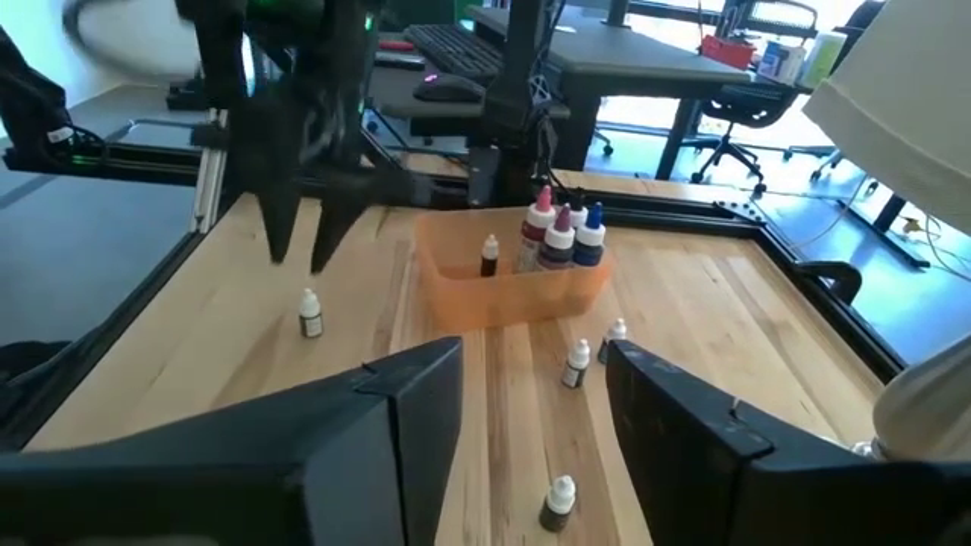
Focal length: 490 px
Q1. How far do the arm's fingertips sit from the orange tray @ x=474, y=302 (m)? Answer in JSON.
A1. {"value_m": 0.35}

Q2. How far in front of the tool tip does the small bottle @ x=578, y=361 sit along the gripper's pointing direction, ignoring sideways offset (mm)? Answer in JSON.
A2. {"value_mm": 272}

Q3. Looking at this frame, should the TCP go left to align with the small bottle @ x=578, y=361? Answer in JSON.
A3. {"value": false}

